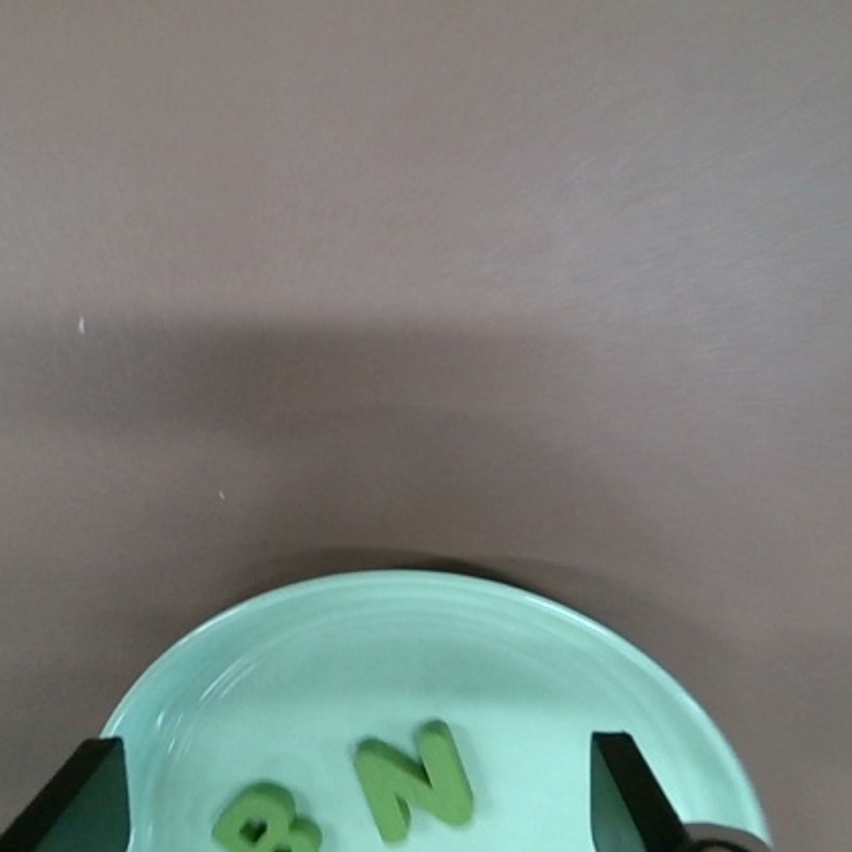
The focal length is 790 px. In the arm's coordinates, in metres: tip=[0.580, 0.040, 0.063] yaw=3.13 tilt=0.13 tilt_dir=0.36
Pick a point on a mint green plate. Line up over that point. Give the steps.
Mint green plate: at (317, 666)
Spot straight below the gripper: (397, 633)
Offset right in the picture ≈ -0.024 m
Offset up in the picture ≈ -0.011 m
Picture right, in the arm's axes = (cos(yaw), sin(yaw)) = (cos(3.13), sin(3.13)) = (-1.000, 0.012)
Picture up, in the arm's axes = (-sin(yaw), cos(yaw)) = (-0.012, -1.000)
Move = offset right * picture right + offset up * picture up = -0.024 * (-1.000, 0.012) + (-0.011) * (-0.012, -1.000) = (0.024, 0.011) m
New position = tip + move = (0.580, 0.040) + (0.024, 0.011) = (0.604, 0.051) m
Distance to move = sqrt(0.024^2 + 0.011^2) = 0.026 m
Lined up before the move (within 0.02 m)? 0.026 >= 0.02, so no
